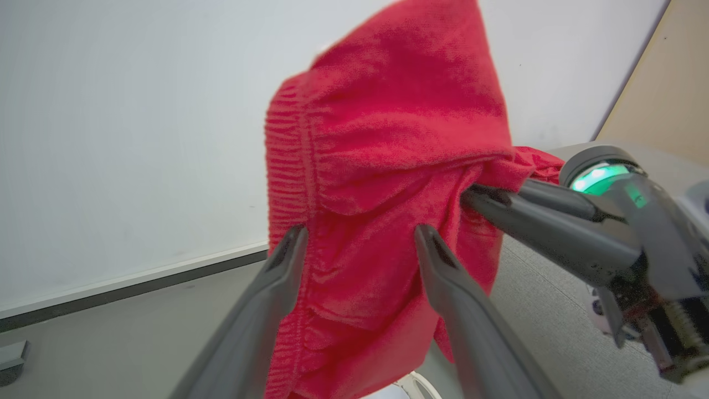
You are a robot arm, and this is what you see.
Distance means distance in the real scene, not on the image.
distance from the spot at column 165, row 291 to the spot at column 108, row 215 - 25.3 cm
the spot at column 235, row 275 range from camera - 77.5 cm
more remote of the spot at column 108, row 215 and the spot at column 165, row 291 - the spot at column 165, row 291
deeper of the spot at column 216, row 230 and the spot at column 128, row 217 - the spot at column 216, row 230
